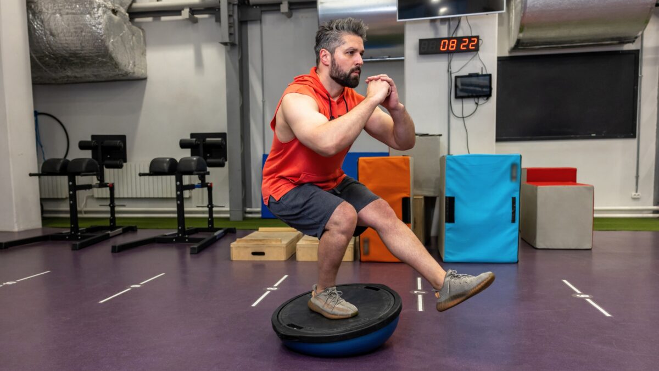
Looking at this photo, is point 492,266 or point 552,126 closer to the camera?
point 492,266

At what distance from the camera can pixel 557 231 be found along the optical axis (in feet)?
13.9

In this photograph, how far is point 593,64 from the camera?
596 cm

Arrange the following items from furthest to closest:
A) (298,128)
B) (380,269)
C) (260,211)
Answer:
(260,211), (380,269), (298,128)

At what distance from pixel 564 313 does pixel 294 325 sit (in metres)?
1.60

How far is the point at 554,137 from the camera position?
6.14 m

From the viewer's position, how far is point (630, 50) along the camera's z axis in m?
5.89

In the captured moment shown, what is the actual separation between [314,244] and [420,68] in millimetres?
2302

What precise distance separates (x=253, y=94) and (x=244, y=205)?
1.72 metres

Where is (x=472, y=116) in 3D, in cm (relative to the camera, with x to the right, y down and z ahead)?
(155, -74, 472)

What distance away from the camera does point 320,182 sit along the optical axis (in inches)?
85.1

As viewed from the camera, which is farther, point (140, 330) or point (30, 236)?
point (30, 236)

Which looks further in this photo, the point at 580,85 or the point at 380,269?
the point at 580,85

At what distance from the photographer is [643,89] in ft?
19.6

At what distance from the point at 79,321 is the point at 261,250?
1.71 meters

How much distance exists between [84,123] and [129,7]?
2004 millimetres

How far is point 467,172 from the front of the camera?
12.2ft

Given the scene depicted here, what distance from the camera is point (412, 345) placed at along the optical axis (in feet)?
7.04

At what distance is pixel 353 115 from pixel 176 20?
6.04 m

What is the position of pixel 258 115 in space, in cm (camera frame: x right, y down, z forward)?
(-110, -109, 677)

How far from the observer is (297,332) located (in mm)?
1993

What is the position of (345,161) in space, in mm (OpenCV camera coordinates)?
(235, -342, 6309)

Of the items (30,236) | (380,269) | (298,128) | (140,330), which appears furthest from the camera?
(30,236)
